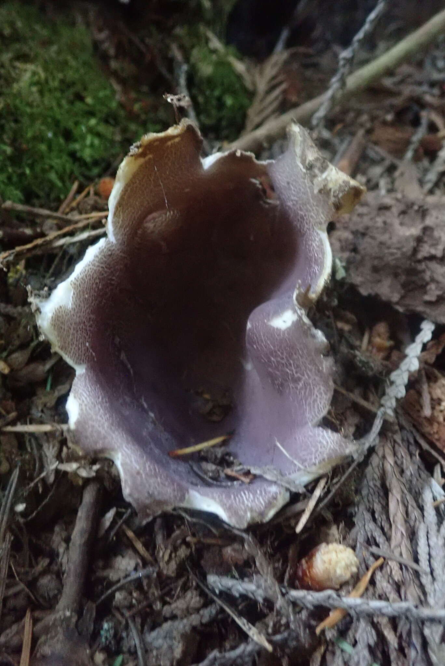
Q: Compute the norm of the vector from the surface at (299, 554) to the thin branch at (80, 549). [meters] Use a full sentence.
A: The segment joining the surface at (299, 554) and the thin branch at (80, 549) has a length of 0.038 m.
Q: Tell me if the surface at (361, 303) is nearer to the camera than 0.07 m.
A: no
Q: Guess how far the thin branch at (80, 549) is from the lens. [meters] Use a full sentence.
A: Relative to the camera, the thin branch at (80, 549) sits at a depth of 0.117 m.
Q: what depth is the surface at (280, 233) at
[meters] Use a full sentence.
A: The range from the camera to the surface at (280, 233) is 0.131 m.
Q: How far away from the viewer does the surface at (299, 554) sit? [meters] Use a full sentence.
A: The z-distance from the camera to the surface at (299, 554) is 0.117 m.
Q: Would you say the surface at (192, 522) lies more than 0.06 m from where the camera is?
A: yes
